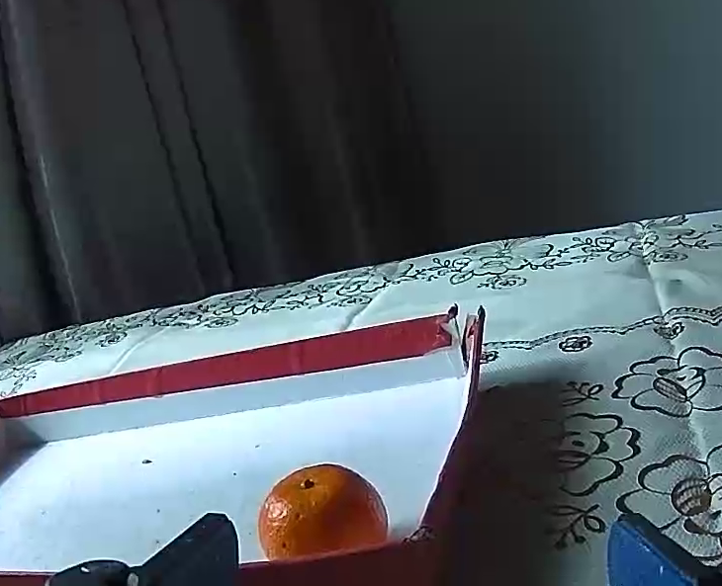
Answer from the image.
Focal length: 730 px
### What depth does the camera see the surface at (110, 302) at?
35.5 in.

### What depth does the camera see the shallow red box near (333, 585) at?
8.1 in.

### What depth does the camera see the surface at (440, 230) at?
55.2 in.

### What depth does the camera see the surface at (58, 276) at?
34.0 in.

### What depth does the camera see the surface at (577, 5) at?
44.2 in.

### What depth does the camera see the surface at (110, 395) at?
16.7 in.

